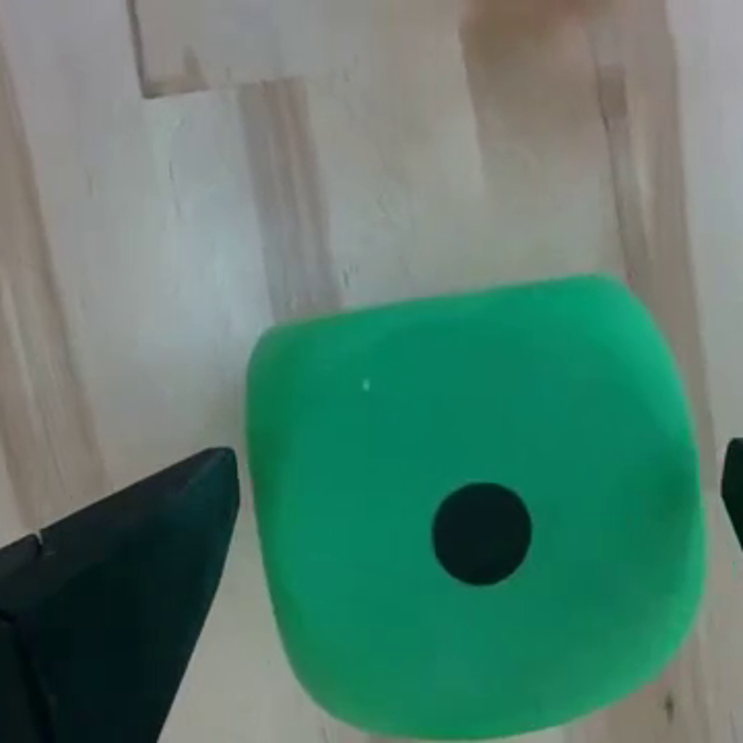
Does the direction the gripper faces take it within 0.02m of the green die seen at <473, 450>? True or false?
true

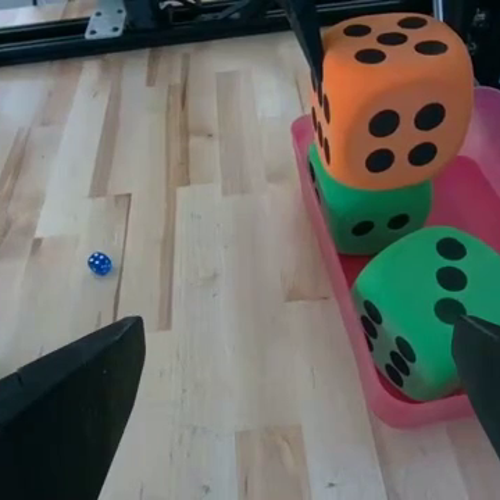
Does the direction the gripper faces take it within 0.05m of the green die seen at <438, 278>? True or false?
false

